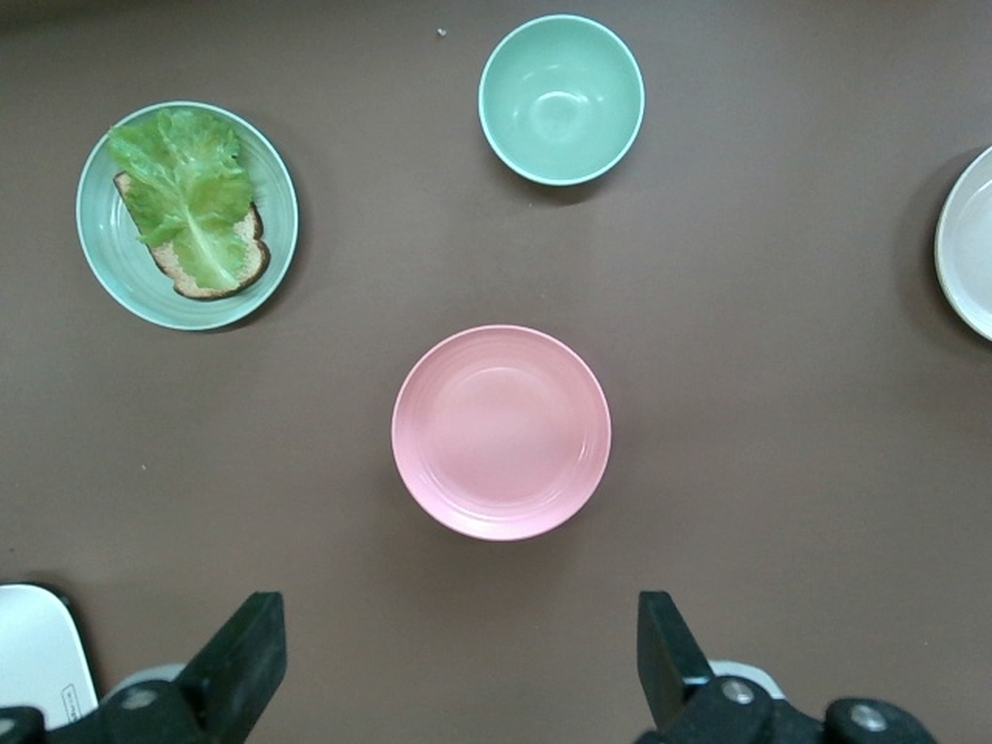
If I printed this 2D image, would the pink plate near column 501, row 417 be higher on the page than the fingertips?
Yes.
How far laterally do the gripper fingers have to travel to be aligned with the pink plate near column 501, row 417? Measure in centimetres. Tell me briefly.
For the pink plate: 1.0 cm to the right.
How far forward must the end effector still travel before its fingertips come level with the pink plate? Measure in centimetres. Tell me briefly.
Around 40.3 cm forward.
